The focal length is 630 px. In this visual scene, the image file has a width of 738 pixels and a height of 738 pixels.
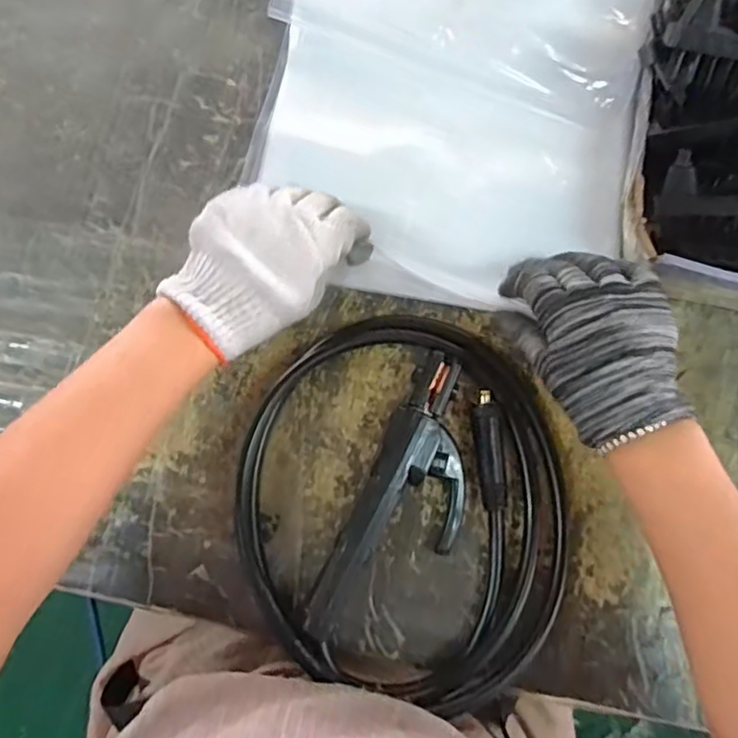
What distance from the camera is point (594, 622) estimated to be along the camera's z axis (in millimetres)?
430

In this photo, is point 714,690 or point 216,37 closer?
point 714,690

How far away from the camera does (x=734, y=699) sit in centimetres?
30.5

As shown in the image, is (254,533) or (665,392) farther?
(254,533)

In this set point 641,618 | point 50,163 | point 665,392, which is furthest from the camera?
point 50,163

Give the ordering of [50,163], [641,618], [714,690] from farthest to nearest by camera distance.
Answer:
[50,163]
[641,618]
[714,690]

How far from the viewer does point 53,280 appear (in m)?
0.467

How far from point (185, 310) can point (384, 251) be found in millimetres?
159

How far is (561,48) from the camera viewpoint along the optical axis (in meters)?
0.451

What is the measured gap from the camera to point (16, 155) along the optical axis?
48.2 cm

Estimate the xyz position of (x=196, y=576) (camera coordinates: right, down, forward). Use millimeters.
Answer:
(-117, 141, 438)

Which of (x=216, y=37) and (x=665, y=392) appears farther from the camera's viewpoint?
(x=216, y=37)

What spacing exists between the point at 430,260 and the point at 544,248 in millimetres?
84

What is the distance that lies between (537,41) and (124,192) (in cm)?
33.4

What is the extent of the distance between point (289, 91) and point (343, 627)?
38.7 centimetres

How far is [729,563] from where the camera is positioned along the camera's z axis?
0.318 metres

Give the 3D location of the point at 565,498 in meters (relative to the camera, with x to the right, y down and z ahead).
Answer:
(0.135, 0.088, 0.439)

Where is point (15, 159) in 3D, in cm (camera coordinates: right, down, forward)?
(-27.9, -16.5, 48.2)

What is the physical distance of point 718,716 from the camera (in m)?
0.313

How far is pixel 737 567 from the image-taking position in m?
0.317

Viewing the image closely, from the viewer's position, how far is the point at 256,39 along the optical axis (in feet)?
1.600

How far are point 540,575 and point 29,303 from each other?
1.356 feet

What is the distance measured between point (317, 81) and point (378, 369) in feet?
0.735
